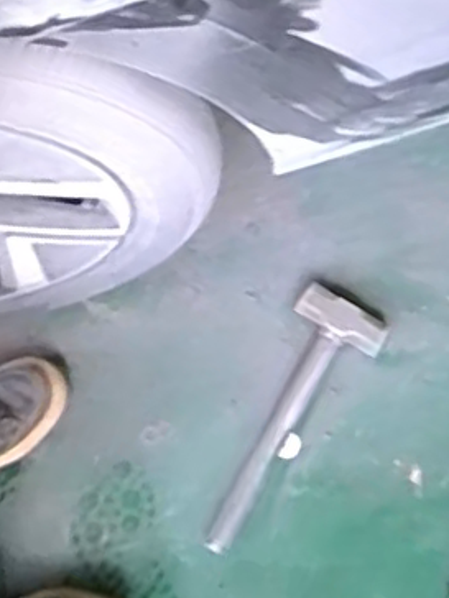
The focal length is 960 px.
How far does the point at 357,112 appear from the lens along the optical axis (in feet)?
2.642

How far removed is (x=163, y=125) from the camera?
0.790m

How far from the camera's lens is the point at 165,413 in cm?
116.8

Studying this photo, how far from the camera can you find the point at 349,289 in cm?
117.3

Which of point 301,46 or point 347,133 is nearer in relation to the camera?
point 301,46

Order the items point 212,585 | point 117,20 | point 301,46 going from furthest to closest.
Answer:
point 212,585, point 301,46, point 117,20

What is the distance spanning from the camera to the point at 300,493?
1117mm

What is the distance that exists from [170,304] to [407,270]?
296mm

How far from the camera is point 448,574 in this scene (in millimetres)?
1069

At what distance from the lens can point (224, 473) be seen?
1.128m

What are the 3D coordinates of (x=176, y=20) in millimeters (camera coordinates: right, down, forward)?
(-30, -174, 590)

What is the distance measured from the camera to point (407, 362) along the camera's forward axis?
1146 mm

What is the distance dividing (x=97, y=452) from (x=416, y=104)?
0.577 meters

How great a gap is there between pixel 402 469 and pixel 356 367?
0.417 ft

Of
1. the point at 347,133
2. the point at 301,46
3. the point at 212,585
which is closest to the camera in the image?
the point at 301,46

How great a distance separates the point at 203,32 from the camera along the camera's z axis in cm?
61.2

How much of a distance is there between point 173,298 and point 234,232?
112 millimetres

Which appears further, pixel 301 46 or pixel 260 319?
pixel 260 319

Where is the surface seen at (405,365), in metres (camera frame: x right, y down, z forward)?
(0.214, 0.078, 1.145)

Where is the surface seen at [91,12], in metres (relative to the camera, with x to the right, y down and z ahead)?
(-0.080, -0.172, 0.567)

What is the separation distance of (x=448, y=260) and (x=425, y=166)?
12.1cm

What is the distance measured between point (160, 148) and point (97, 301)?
0.413 meters

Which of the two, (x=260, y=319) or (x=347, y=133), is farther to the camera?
(x=260, y=319)
